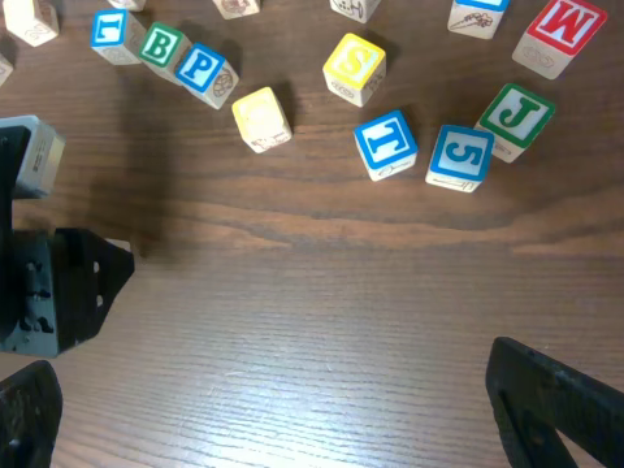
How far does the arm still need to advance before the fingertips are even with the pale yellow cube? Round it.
9 in
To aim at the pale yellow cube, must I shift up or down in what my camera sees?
Up
